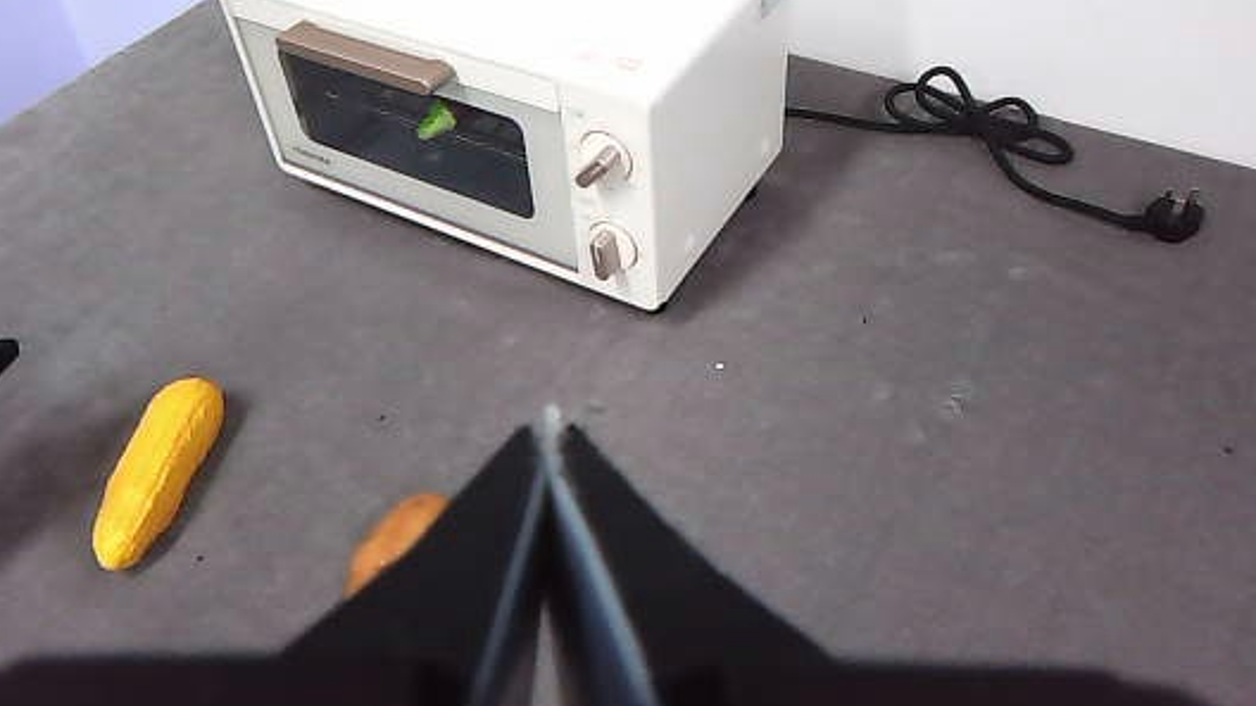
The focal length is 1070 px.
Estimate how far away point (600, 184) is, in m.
0.675
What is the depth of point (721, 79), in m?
0.696
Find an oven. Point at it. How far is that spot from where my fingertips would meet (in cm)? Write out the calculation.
Where the fingertips would meet: pixel (550, 451), depth ≈ 13.4 cm
Oven: pixel (488, 70), depth ≈ 66.9 cm
Forward = object depth − fingertip depth = 66.9 − 13.4 = 53.5 cm
Right of the fingertips ≈ -3.9 cm
Down from the fingertips ≈ -13.5 cm
Straight-line distance = √(forward² + right² + down²) = √(53.5² + (-3.9)² + (-13.5)²) = 55.3 cm
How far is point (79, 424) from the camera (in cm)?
73.6
